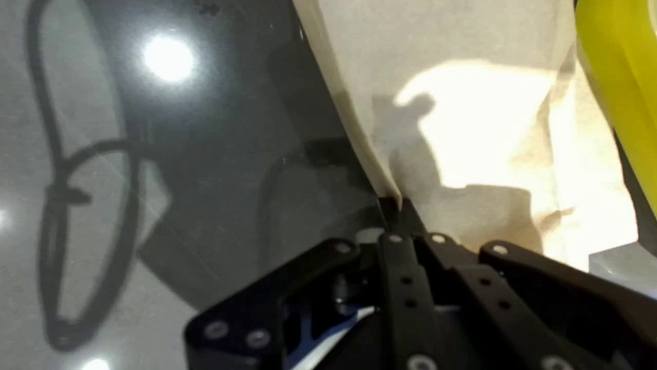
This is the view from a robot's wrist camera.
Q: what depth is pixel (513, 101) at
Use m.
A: Approx. 0.175 m.
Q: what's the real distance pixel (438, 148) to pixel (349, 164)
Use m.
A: Approx. 0.048 m.
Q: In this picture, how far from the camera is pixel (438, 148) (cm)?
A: Approx. 17.9 cm.
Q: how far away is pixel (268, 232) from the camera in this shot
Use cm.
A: Approx. 20.8 cm.
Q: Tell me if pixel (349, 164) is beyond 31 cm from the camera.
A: No.
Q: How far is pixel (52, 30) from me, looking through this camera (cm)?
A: Approx. 17.9 cm.
